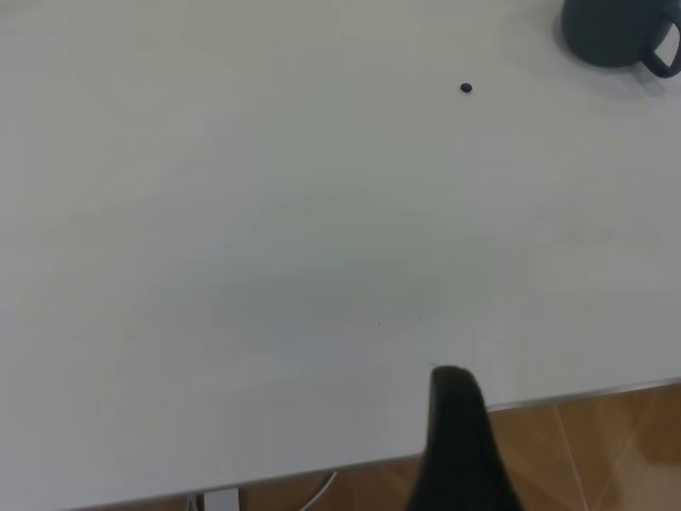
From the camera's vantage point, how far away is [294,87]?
0.550m

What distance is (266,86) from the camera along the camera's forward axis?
551 millimetres

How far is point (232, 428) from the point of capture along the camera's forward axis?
1.404 feet

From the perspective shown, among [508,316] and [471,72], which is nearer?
[508,316]

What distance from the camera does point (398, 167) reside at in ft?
1.685

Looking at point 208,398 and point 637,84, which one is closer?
point 208,398

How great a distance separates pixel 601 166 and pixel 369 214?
0.607 ft

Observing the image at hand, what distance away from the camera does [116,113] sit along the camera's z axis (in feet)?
1.779

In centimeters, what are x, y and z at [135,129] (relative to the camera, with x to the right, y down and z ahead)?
(-17.3, -10.9, 53.5)

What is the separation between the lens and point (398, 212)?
0.496m

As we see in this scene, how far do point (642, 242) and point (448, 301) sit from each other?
151mm

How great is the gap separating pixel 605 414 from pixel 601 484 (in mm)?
122

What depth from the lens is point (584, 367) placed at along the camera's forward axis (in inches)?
17.36

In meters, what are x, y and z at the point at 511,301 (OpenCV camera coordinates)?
(0.116, 0.027, 0.462)

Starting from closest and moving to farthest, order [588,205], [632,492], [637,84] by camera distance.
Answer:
1. [588,205]
2. [637,84]
3. [632,492]

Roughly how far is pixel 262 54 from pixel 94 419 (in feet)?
1.075

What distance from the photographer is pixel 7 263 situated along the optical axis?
0.483 m

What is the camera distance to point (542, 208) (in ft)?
1.623

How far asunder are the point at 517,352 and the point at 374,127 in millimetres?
214

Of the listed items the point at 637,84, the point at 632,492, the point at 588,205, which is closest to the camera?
the point at 588,205

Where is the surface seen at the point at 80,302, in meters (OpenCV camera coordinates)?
(-0.191, 0.028, 0.468)

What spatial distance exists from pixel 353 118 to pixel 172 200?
159 mm

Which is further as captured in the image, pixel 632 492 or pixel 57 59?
pixel 632 492
